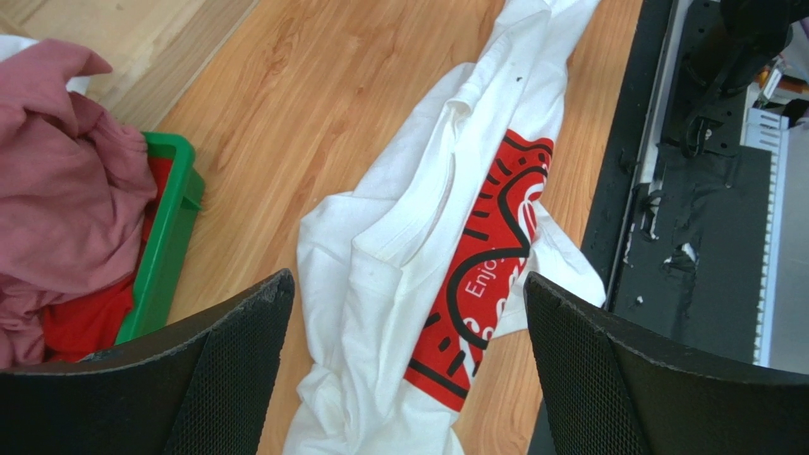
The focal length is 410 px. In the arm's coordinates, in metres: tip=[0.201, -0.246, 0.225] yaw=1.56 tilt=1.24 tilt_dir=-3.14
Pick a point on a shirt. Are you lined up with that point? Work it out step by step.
Shirt: at (399, 237)
Where the gripper would land if lowered straight down: (417, 338)
Offset right in the image ≈ -0.014 m
Offset up in the image ≈ 0.074 m
Image right, in the arm's axes = (cos(yaw), sin(yaw)) = (cos(1.56), sin(1.56)) = (0.011, 1.000)
Image up, in the arm's axes = (-sin(yaw), cos(yaw)) = (-1.000, 0.011)
Move = offset right × image right + offset up × image up = -0.014 × (0.011, 1.000) + 0.074 × (-1.000, 0.011) = (-0.074, -0.013) m
Target = tip + move = (0.201, -0.246) + (-0.074, -0.013) = (0.127, -0.259) m
Distance to move = √((-0.074)² + (-0.013)²) = 0.075 m
Lined up (within 0.02 m)? 0.075 ≥ 0.02, so no
